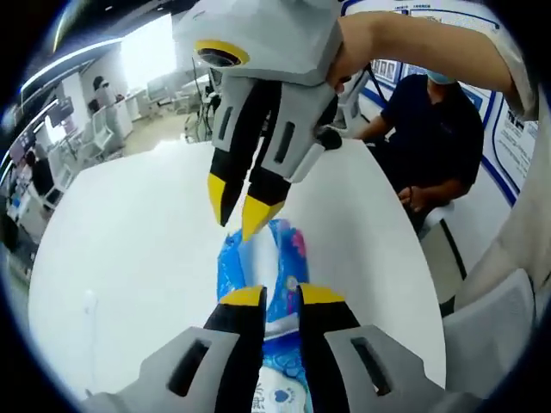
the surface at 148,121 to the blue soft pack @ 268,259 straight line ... 171.6 inches
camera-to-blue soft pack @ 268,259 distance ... 6.9 inches
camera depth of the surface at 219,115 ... 4.8 inches
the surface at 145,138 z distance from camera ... 90.7 inches
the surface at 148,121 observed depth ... 112.1 inches
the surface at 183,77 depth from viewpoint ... 106.7 inches
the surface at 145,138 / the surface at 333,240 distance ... 133.0 inches
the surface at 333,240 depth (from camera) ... 10.0 inches
